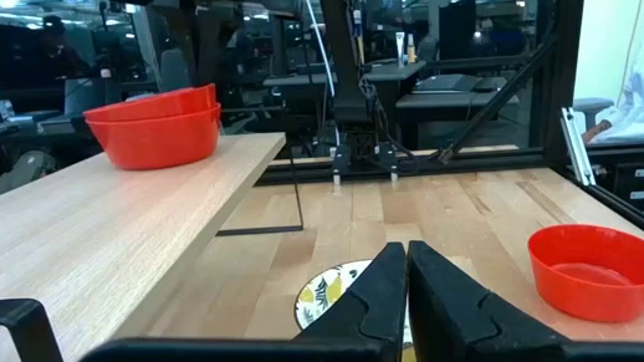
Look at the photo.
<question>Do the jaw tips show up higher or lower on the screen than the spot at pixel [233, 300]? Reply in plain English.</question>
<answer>The jaw tips are higher in the shot.</answer>
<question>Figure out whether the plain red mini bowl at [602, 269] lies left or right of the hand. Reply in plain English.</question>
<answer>That's right.</answer>
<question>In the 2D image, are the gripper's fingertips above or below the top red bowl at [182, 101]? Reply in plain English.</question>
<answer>In the 2D image, the gripper's fingertips are below the top red bowl at [182, 101].</answer>
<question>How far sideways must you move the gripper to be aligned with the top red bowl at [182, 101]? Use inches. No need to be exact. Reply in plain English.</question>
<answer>Estimate: 7 inches to the left.</answer>
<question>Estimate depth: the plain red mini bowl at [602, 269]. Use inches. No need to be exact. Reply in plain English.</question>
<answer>It's roughly 17 inches from the lens.</answer>
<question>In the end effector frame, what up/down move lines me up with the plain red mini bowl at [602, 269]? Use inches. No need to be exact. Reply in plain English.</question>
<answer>Around 7 inches down, I think.</answer>
